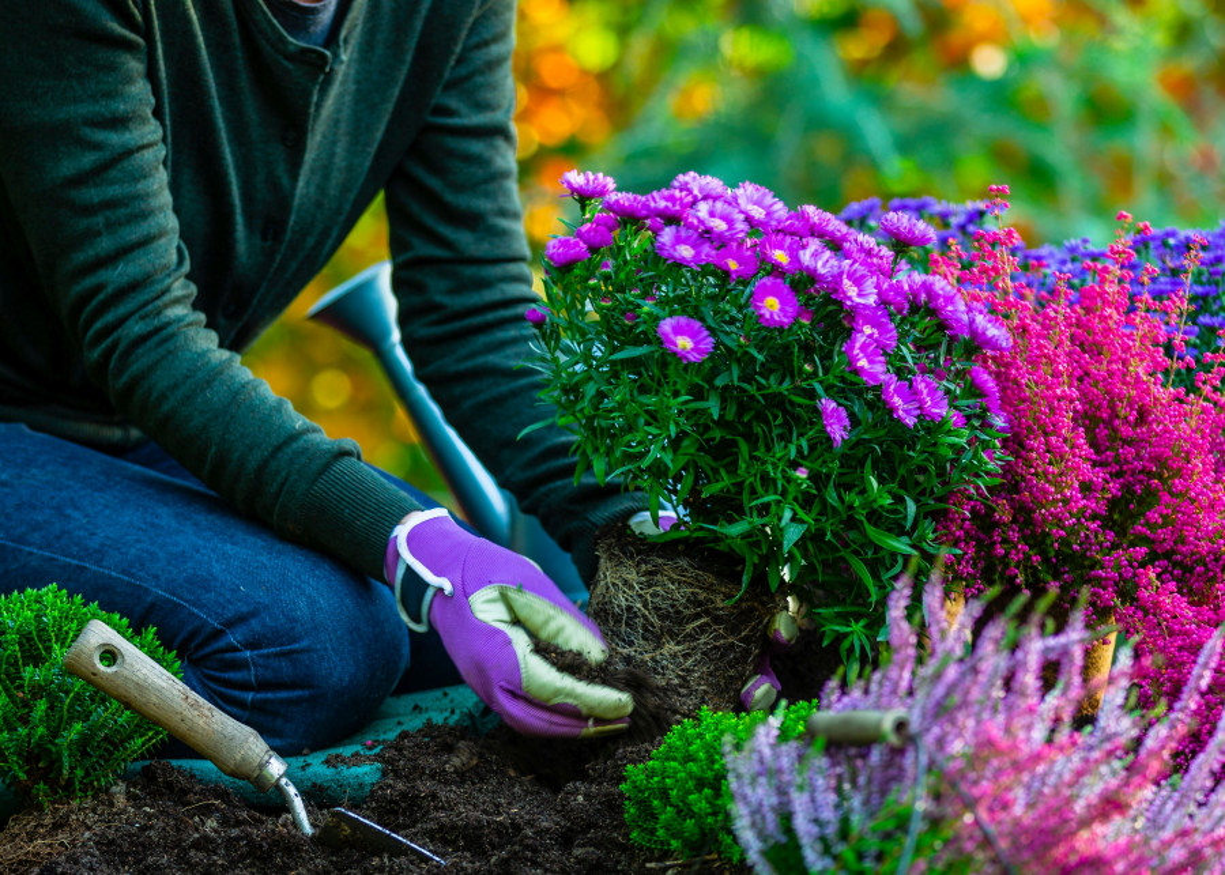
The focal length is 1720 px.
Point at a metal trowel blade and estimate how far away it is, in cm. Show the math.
Position in the image: (365, 836)
Edge pixels: (323, 825), (445, 863)
Size in pixels = sqrt((445 - 323)^2 + (863 - 825)^2) = 128 px
Actual size ≈ 7.0 cm
Depth = focal length * actual size / size in pixels = 1720 * 7.0 / 128 = 94.1 cm
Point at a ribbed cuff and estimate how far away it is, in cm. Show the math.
Position in the image: (354, 515)
Edge pixels: (334, 460), (379, 579)
Size in pixels = sqrt((379 - 334)^2 + (579 - 460)^2) = 127 px
Actual size ≈ 8.2 cm
Depth = focal length * actual size / size in pixels = 1720 * 8.2 / 127 = 111.1 cm
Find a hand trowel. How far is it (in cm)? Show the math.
Position in the image: (214, 734)
Edge pixels: (75, 641), (443, 864)
Size in pixels = sqrt((443 - 75)^2 + (864 - 641)^2) = 430 px
Actual size ≈ 23.7 cm
Depth = focal length * actual size / size in pixels = 1720 * 23.7 / 430 = 94.8 cm
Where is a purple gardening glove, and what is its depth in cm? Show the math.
Position in the image: (507, 628)
Edge pixels: (403, 521), (605, 734)
Size in pixels = sqrt((605 - 403)^2 + (734 - 521)^2) = 294 px
Actual size ≈ 17.8 cm
Depth = focal length * actual size / size in pixels = 1720 * 17.8 / 294 = 104.1 cm
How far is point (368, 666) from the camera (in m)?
1.167
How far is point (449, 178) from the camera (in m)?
1.381
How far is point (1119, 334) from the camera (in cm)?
103.5
